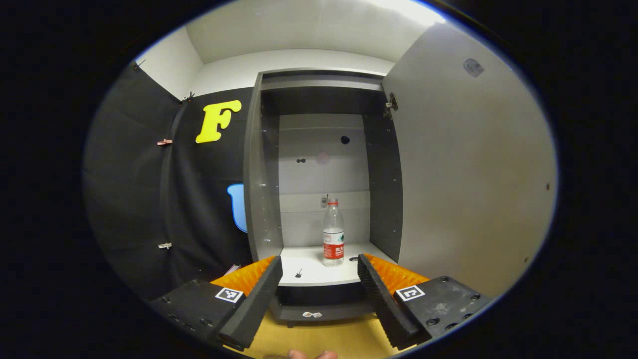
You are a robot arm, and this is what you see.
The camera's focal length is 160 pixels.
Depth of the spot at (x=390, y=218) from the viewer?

Approx. 42.7 centimetres.

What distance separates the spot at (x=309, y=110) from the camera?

Approx. 58.1 centimetres.

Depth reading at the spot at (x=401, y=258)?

Approx. 32.0 centimetres.

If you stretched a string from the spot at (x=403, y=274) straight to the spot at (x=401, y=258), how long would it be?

Approx. 30.9 centimetres.

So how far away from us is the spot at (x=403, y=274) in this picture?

Approx. 8.9 centimetres.

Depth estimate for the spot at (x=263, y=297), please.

Approx. 8.0 centimetres.

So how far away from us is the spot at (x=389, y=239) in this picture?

Approx. 42.2 centimetres.

